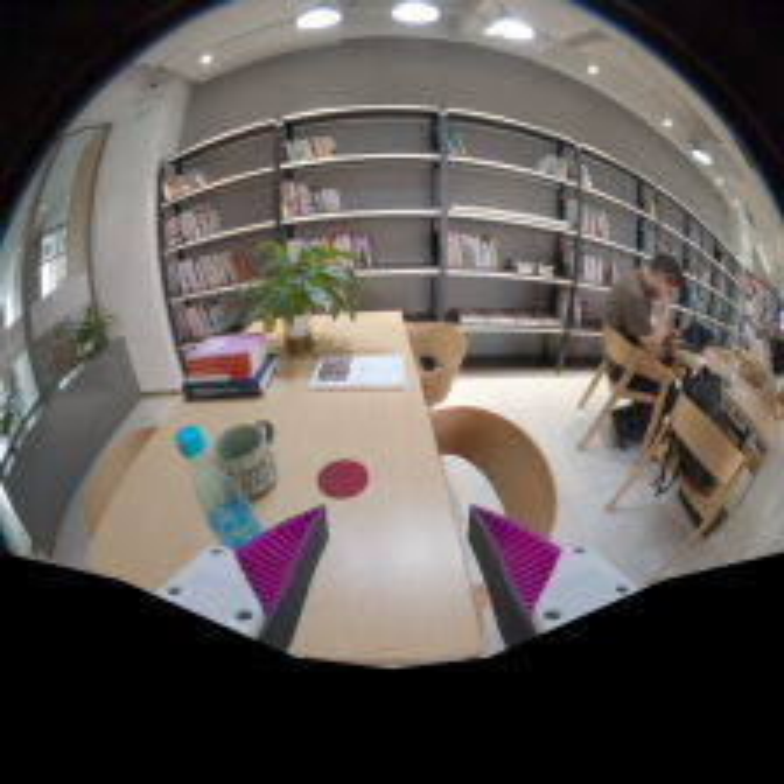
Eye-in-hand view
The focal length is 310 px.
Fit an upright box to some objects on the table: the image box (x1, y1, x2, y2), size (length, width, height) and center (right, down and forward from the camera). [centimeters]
1. clear water bottle: [175, 427, 262, 550]; [5.3, 3.8, 22.4]; [-18.3, 14.5, 29.2] cm

